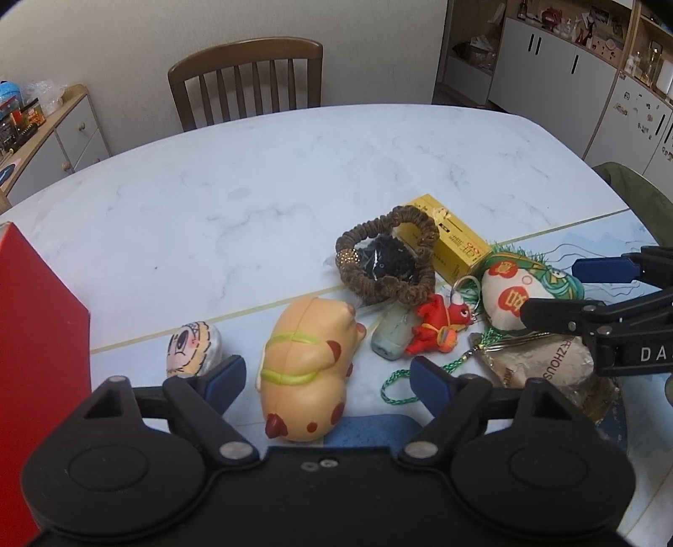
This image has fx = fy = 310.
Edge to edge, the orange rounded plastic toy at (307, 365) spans 4.2 cm.
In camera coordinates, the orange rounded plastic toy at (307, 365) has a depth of 14.0 cm.
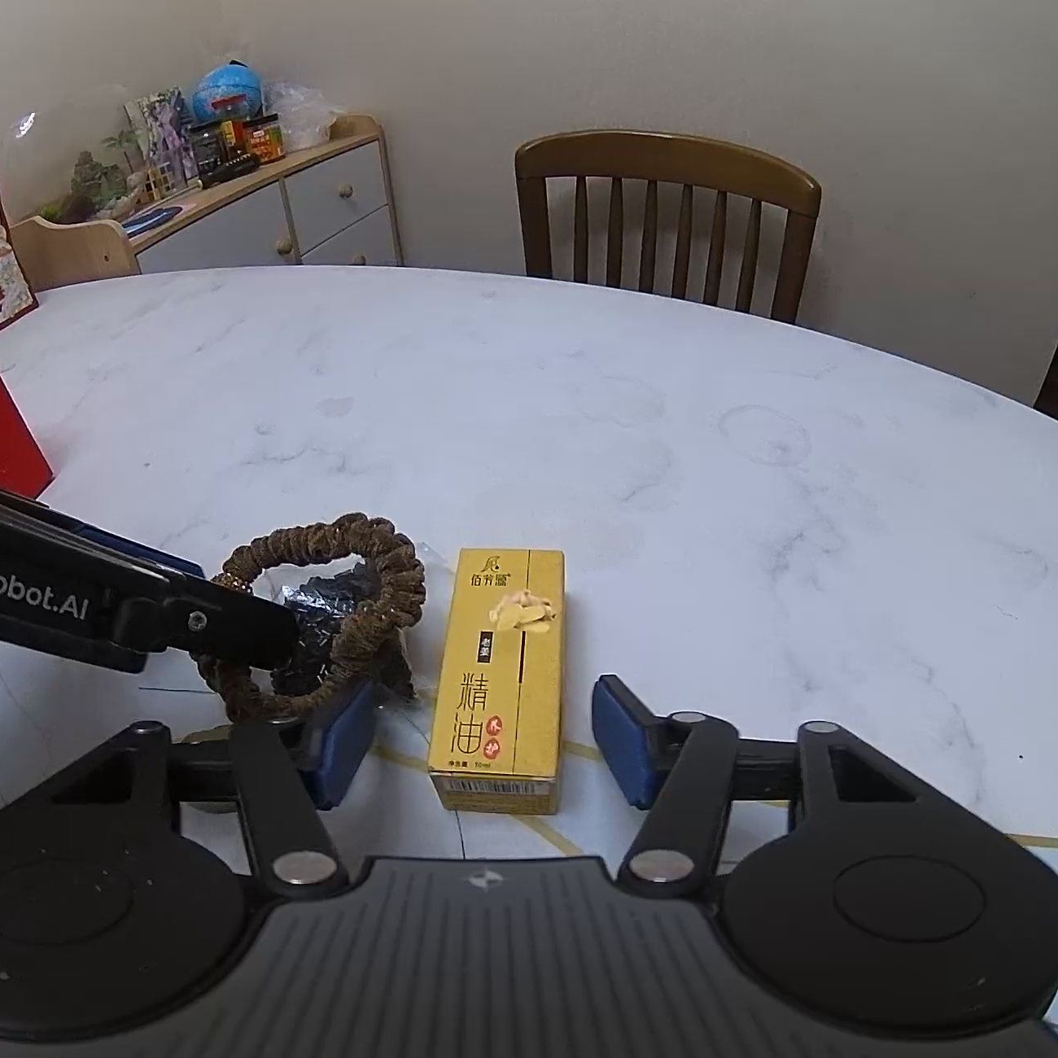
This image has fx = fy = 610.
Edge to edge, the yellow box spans 3.0 cm.
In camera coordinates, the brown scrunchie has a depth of 14.8 cm.
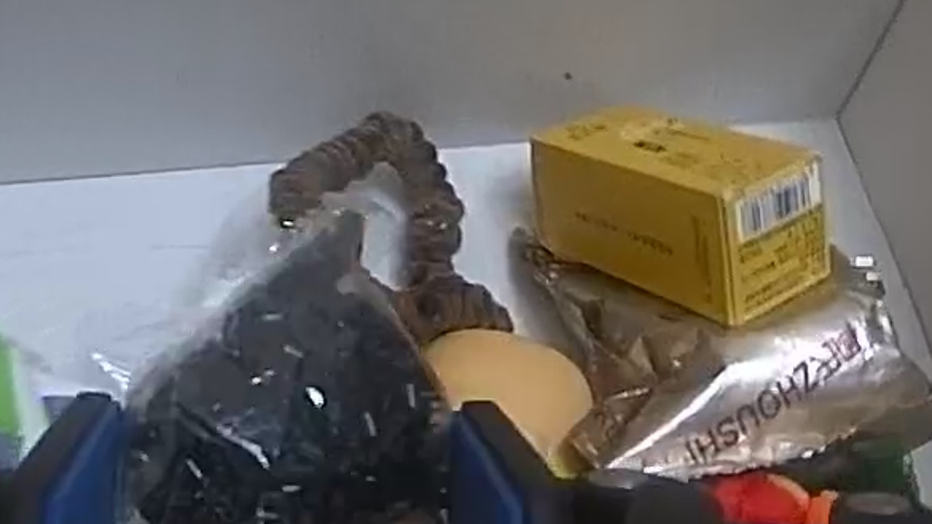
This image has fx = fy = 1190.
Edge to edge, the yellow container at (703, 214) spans 4.0 cm.
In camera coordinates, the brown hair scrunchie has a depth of 24.5 cm.
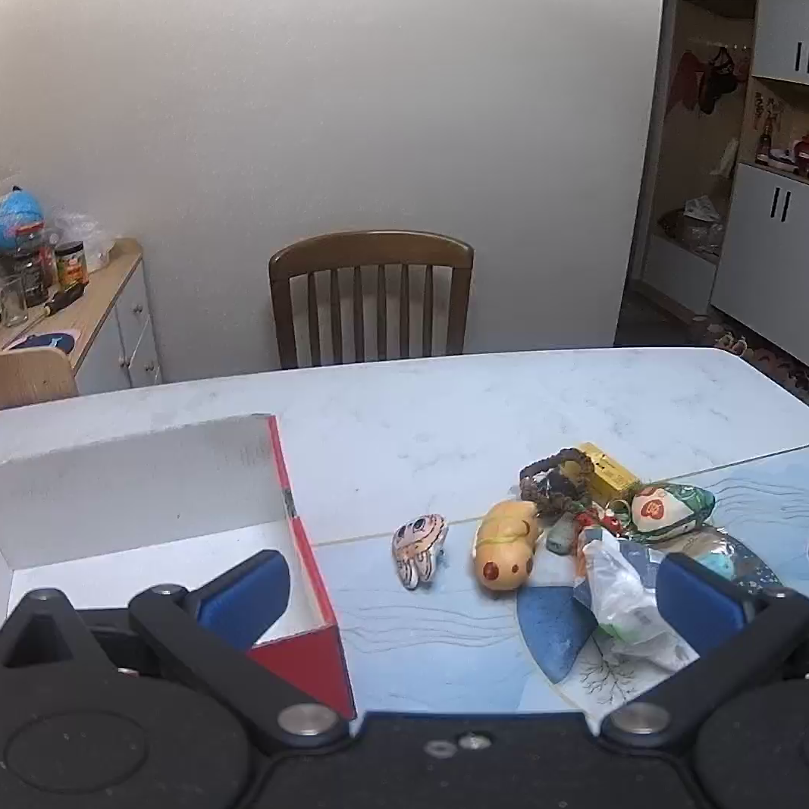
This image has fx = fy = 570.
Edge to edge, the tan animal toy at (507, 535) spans 4.4 cm.
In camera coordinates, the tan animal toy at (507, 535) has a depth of 41.6 cm.
